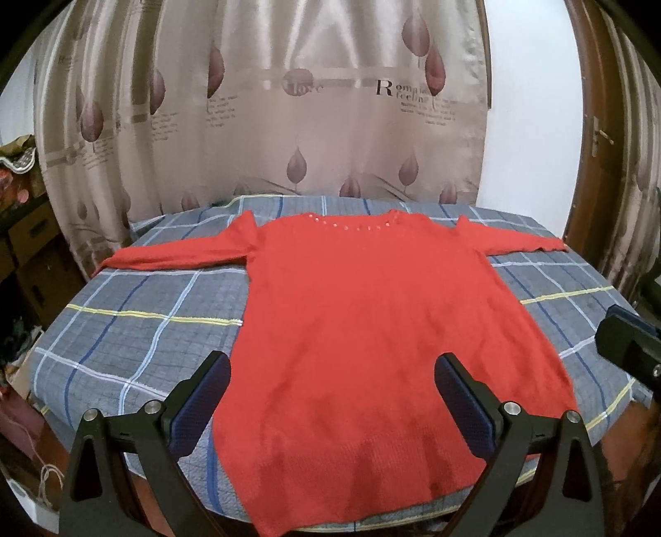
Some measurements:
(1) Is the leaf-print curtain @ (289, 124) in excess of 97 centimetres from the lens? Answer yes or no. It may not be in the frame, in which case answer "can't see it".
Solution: no
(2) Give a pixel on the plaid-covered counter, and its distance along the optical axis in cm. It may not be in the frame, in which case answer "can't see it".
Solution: (124, 339), 22.6 centimetres
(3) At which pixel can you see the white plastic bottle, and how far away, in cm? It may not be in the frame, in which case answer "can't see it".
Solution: can't see it
